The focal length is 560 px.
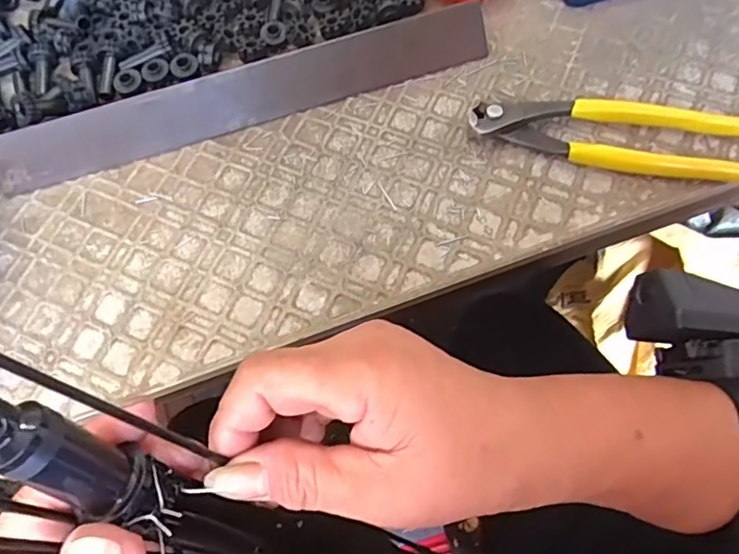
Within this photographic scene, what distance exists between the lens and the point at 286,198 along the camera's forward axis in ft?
1.116

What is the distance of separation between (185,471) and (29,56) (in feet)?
1.116

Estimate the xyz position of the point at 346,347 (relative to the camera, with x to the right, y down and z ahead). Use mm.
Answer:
(-7, 23, 184)

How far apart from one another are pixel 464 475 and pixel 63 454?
0.390ft

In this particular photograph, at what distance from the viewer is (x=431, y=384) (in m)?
0.181

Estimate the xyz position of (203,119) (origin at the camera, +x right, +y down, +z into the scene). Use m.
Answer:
(-0.106, -0.100, 0.357)

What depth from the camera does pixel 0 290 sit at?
0.325 meters

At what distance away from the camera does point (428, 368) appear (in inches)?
7.26

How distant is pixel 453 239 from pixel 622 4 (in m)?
0.226

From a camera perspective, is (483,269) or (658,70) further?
(658,70)

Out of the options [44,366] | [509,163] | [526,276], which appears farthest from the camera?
[526,276]

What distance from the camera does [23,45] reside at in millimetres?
386

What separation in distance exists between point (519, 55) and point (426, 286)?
0.598 feet

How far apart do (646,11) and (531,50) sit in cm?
8.9

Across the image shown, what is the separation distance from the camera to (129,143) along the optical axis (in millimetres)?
354

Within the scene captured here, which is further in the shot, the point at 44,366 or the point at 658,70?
the point at 658,70

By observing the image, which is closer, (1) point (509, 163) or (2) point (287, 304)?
(2) point (287, 304)

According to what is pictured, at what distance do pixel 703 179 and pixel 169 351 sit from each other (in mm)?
317

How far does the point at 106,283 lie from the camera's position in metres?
0.322

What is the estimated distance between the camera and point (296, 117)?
36.5 cm

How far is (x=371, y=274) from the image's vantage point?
1.035 feet

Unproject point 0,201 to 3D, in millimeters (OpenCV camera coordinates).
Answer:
(-232, -48, 351)

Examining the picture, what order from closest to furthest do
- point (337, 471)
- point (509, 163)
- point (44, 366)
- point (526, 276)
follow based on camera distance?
1. point (337, 471)
2. point (44, 366)
3. point (509, 163)
4. point (526, 276)
